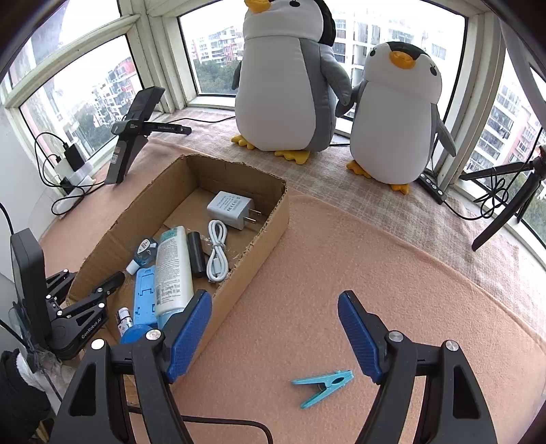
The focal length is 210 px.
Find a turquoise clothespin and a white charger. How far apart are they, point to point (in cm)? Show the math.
Turquoise clothespin: at (322, 384), depth ≈ 15.2 cm
White charger: at (231, 209), depth ≈ 23.4 cm
Difference across the image ≈ 18.8 cm
Depth difference = 23.4 − 15.2 = 8.2 cm
Straight-line distance = √(difference across the image² + depth difference²) = √(18.8² + 8.2²) = 20.5 cm
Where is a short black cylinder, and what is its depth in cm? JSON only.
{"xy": [197, 254], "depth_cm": 21.8}
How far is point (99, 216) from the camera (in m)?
0.30
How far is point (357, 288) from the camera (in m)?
0.20
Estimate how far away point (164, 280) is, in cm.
19.0
